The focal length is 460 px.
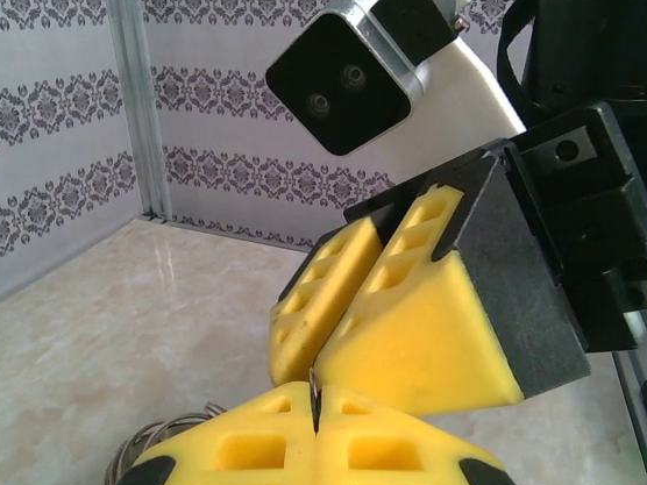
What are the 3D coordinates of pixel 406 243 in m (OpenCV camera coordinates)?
(0.021, 0.000, 0.116)

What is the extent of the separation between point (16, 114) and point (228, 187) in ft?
1.063

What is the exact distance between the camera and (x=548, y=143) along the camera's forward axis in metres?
0.130

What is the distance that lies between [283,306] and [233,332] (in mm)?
407

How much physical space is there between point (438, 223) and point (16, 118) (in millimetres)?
653

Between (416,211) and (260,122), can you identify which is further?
(260,122)

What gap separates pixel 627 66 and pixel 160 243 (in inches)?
25.65

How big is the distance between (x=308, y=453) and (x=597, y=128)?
0.369 feet

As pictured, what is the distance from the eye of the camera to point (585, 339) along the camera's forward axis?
0.438ft

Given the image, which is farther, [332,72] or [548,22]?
[548,22]

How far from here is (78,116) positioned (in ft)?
2.196

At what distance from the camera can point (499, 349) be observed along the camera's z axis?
0.315ft

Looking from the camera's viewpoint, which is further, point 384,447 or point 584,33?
point 584,33

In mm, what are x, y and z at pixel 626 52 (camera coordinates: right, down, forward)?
(103, -64, 156)

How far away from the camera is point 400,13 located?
13.2cm

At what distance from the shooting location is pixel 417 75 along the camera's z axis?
0.140m

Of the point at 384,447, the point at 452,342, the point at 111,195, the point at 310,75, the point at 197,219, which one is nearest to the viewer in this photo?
the point at 384,447

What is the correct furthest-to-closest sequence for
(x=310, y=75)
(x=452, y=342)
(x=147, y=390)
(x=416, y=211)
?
(x=147, y=390) → (x=310, y=75) → (x=416, y=211) → (x=452, y=342)

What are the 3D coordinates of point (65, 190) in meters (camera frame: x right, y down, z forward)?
(-0.385, -0.078, 0.671)

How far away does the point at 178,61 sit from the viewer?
0.716 meters

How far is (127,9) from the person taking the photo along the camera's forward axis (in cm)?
68.4

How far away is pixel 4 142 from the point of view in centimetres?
56.9

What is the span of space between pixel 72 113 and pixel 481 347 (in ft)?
2.378
